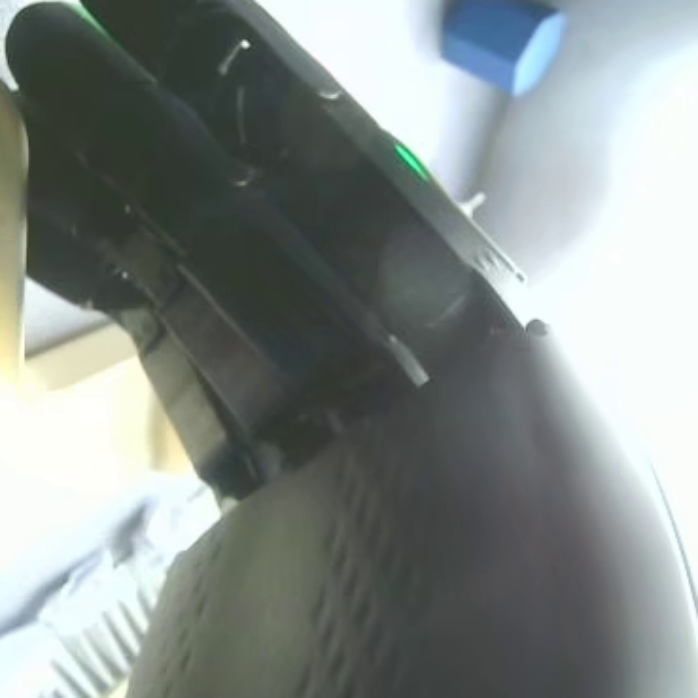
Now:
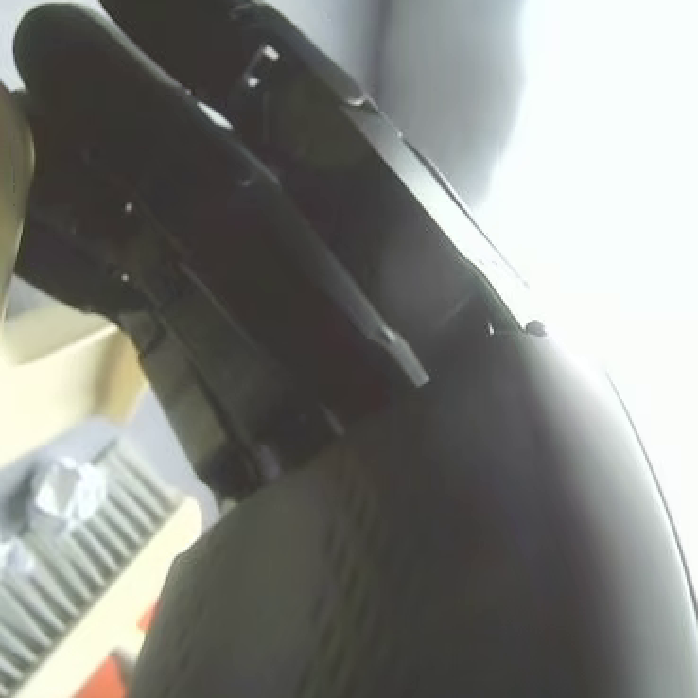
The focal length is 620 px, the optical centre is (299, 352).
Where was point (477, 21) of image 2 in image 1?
[590, 131]
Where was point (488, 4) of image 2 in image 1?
[603, 118]
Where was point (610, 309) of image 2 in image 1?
[682, 403]
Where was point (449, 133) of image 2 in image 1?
[546, 225]
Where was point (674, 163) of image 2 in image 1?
out of view
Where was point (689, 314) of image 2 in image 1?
out of view
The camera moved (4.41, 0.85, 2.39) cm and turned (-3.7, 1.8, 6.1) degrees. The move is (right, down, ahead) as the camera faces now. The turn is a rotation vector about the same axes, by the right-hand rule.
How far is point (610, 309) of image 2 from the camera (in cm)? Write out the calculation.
Same point in image 1: (682, 403)
Lens distortion: small
With the camera's turn undone = (682, 403) rotated by (3.7, -1.8, -6.1) degrees = (656, 323)
Shift in x = 656 - 610 = 46 px
Pixels from centre = 656 - 299 = 357 px
Depth = (focal length * move right - pixels from centre * move ahead) / shift = (620 * 4.41 - 357 * 2.39) / 46 = (2734.2 - 853.23) / 46 = 1880.97 / 46 = 40.9 cm
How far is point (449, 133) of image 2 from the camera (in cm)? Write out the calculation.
Same point in image 1: (546, 225)
Lens distortion: small
With the camera's turn undone = (546, 225) rotated by (3.7, -1.8, -6.1) degrees = (511, 160)
Shift in x = 511 - 449 = 62 px
Pixels from centre = 511 - 299 = 212 px
Depth = (focal length * move right - pixels from centre * move ahead) / shift = (620 * 4.41 - 212 * 2.39) / 62 = (2734.2 - 506.68) / 62 = 2227.52 / 62 = 35.9 cm
